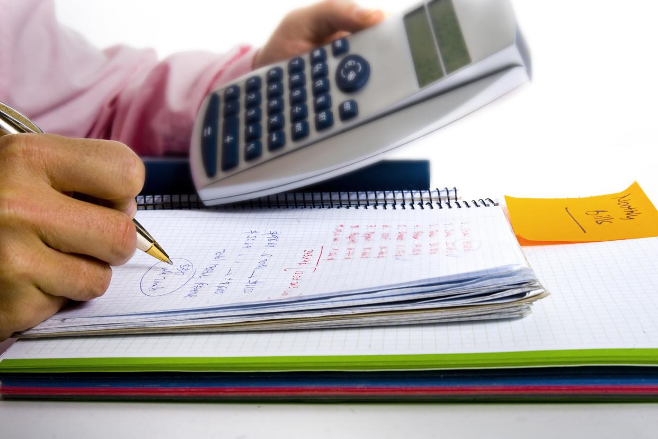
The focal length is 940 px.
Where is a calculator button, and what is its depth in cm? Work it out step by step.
Location: (211, 136)
Edge pixels: (209, 176), (212, 93)
Apparent size = sqrt((212 - 209)**2 + (176 - 93)**2) = 83 px
True size ~ 3.8 cm
Depth = focal length * true size / apparent size = 940 * 3.8 / 83 = 43.0 cm
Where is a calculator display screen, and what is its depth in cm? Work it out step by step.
Location: (422, 46)
Edge pixels: (415, 9), (430, 82)
Apparent size = sqrt((430 - 415)**2 + (82 - 9)**2) = 75 px
True size ~ 3.3 cm
Depth = focal length * true size / apparent size = 940 * 3.3 / 75 = 41.4 cm
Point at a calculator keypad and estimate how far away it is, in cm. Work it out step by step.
Location: (281, 108)
Edge pixels: (202, 150), (366, 62)
Apparent size = sqrt((366 - 202)**2 + (150 - 62)**2) = 186 px
True size ~ 8.5 cm
Depth = focal length * true size / apparent size = 940 * 8.5 / 186 = 43.0 cm
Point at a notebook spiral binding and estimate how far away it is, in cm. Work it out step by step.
Location: (323, 201)
Edge pixels: (136, 203), (497, 203)
Apparent size = 497 - 136 = 361 px
True size ~ 15.7 cm
Depth = focal length * true size / apparent size = 940 * 15.7 / 361 = 40.9 cm
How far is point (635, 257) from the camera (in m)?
0.355
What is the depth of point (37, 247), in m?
0.327
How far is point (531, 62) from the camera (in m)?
0.389
